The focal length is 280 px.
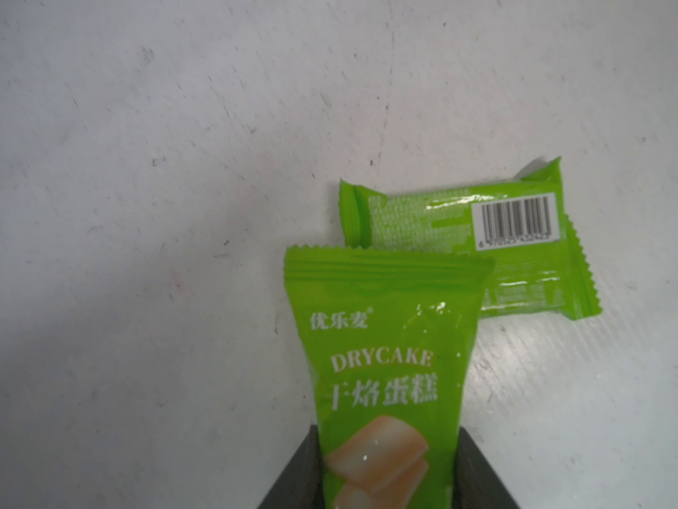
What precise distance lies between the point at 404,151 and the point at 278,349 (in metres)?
0.084

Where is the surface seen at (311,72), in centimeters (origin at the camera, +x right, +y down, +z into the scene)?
(-0.9, -6.4, 11.3)

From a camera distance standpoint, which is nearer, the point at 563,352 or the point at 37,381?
the point at 563,352

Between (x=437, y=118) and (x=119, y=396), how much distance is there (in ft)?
0.505

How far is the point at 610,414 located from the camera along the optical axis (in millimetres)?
91

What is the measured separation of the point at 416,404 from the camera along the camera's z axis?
7.5cm

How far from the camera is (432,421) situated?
7.3 centimetres

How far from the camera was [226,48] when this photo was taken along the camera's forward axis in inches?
4.67

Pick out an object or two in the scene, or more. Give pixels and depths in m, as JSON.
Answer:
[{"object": "bright green cookie packet", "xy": [382, 352], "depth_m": 0.078}]

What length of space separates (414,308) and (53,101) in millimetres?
152

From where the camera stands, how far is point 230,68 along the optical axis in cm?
11.8

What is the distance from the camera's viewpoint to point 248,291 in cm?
11.1

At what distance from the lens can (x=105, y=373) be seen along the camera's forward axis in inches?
4.54

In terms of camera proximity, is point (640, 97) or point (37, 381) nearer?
point (640, 97)

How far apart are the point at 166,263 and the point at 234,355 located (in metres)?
0.042

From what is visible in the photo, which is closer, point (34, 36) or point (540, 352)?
point (540, 352)

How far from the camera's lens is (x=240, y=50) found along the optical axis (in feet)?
0.386

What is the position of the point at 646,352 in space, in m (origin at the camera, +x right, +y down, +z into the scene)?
(0.113, 0.034, 0.091)
